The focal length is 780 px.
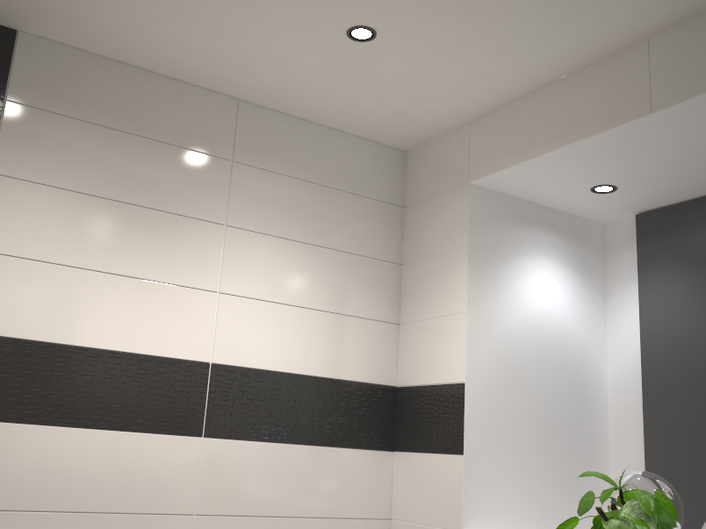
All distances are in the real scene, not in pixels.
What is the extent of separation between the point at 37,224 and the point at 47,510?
38.7 inches

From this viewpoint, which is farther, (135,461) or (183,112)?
(183,112)

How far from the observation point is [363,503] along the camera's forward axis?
329 cm

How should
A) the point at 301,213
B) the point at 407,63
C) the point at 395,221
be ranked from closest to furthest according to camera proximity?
the point at 407,63, the point at 301,213, the point at 395,221

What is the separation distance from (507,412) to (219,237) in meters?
1.37

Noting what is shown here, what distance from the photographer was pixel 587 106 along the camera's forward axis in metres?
2.82

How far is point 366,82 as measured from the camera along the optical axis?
10.1 feet

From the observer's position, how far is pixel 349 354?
3.37m

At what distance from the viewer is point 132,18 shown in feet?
8.86

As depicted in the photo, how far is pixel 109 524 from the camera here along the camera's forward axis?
270 centimetres

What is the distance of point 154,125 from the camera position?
304cm

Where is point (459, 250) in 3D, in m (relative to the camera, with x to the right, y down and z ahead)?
(0.45, -0.06, 3.28)

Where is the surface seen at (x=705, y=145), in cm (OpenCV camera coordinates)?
(125, -43, 280)

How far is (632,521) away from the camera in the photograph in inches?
79.3

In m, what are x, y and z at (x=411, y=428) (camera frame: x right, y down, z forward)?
(0.25, 0.70, 3.34)

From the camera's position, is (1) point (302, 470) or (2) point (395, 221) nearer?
(1) point (302, 470)

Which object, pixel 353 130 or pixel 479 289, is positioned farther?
pixel 353 130

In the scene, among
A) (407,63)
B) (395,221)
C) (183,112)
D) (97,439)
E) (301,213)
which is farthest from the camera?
(395,221)

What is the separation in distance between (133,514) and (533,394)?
1.67 meters

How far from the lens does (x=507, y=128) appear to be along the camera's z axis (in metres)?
3.16

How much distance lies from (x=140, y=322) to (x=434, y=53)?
1467 mm

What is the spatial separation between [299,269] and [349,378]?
1.68 feet

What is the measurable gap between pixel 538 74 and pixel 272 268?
1.30 meters
